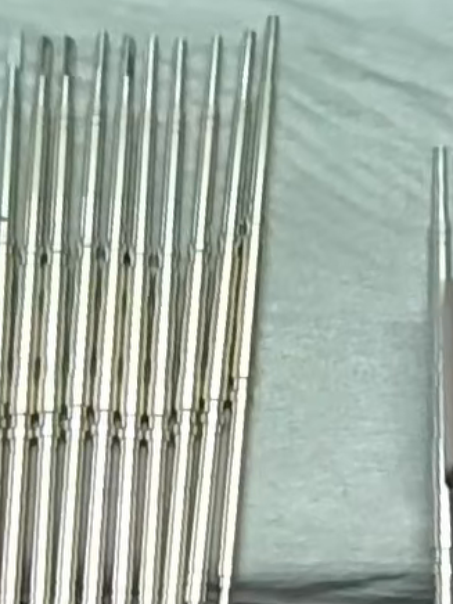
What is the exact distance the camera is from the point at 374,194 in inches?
13.84

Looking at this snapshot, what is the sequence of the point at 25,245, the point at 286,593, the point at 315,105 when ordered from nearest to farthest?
the point at 286,593
the point at 25,245
the point at 315,105

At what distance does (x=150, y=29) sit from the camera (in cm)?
38.2

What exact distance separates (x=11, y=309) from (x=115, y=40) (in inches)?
5.34

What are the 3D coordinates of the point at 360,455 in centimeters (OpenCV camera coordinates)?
(5.0, 5.7, 30.4)

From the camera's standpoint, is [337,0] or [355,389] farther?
[337,0]

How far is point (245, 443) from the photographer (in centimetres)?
30.4

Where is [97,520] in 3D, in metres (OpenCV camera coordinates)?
(-0.045, 0.077, 0.287)

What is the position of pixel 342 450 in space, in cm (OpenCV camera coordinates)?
(4.4, 5.6, 30.5)

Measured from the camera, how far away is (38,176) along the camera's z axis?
13.70 inches

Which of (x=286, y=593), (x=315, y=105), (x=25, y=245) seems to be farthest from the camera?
(x=315, y=105)

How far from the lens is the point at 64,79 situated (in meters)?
0.369

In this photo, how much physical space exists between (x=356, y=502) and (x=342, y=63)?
196 millimetres

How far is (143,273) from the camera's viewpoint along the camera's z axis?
328mm

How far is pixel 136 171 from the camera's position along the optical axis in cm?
35.0

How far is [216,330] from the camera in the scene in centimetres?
31.7

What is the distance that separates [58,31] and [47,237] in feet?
0.341

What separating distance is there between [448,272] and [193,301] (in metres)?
0.103

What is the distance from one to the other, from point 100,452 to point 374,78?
20.4 cm

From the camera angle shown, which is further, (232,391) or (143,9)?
(143,9)

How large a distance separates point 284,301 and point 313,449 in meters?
0.062

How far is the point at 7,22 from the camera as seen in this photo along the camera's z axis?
1.252ft

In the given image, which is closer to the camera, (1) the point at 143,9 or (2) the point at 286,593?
(2) the point at 286,593
